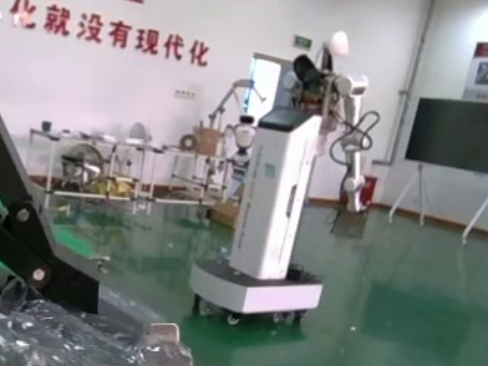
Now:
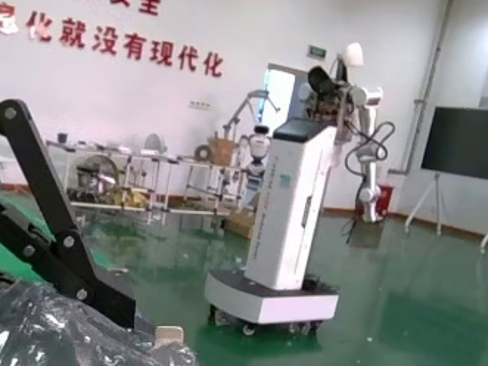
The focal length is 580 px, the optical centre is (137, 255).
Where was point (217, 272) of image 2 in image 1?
[202, 261]
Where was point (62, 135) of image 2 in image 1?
[46, 123]
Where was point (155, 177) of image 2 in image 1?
[140, 167]
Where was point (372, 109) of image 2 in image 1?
[357, 99]
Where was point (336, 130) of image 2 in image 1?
[321, 119]
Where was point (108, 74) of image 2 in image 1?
[93, 62]
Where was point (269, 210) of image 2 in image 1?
[253, 199]
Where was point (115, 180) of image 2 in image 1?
[100, 169]
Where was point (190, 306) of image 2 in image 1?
[175, 295]
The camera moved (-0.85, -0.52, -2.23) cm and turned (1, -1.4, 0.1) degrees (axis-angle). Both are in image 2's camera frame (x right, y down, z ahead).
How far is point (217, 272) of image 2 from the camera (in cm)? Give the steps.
Match in image 1: (202, 261)
Lens distortion: small
With the camera's turn undone = (202, 261) rotated by (-1, 1.4, -0.1) degrees = (216, 271)
Parallax in x = 216 - 217 = -1 px, too small to triangulate
Depth by eye ≈ 354.5 cm
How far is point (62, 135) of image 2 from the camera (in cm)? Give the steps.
Match in image 1: (46, 123)
Lens distortion: small
With the camera's turn undone = (46, 123) rotated by (-1, 1.4, -0.1) degrees = (61, 134)
Parallax in x = 61 - 62 = -1 px, too small to triangulate
Depth by eye ≈ 628.4 cm
